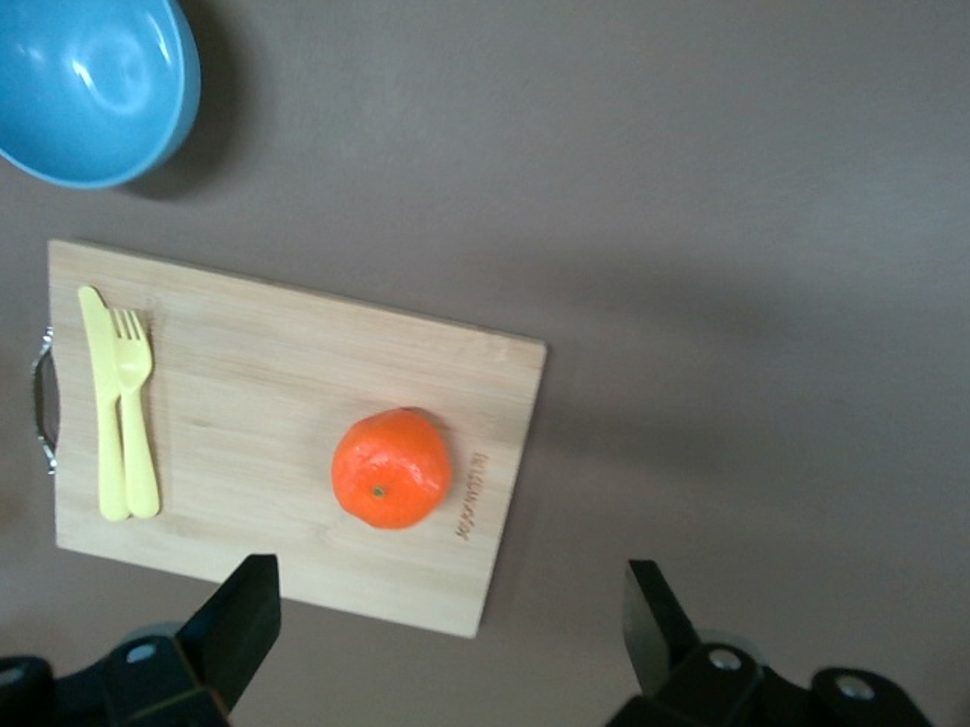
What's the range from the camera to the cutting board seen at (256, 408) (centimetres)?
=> The depth is 40.0 centimetres.
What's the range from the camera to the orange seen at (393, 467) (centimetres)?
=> The depth is 35.1 centimetres.
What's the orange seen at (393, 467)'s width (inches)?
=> roughly 3.0 inches
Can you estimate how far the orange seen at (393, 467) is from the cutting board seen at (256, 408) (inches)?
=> Roughly 4.6 inches in a straight line.
